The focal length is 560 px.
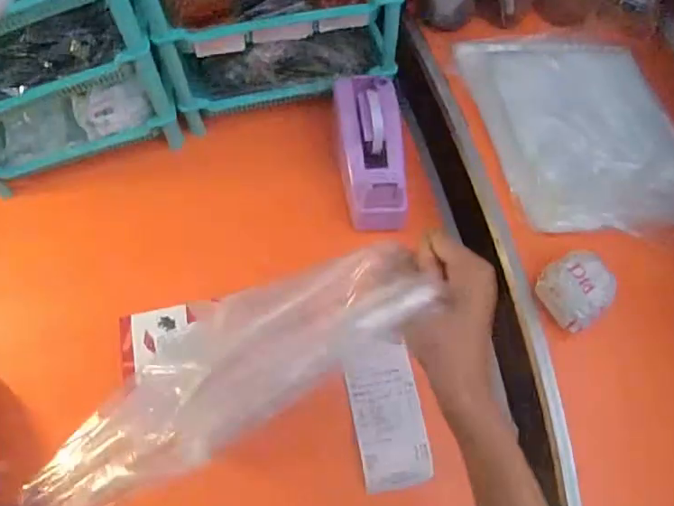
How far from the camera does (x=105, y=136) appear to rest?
0.719m

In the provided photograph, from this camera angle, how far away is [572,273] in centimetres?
54.3

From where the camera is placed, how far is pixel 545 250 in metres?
0.592

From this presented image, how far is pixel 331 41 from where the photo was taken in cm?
75.8

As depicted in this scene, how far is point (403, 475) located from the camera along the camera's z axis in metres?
0.571

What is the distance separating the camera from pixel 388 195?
0.656 meters

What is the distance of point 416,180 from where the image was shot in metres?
0.737
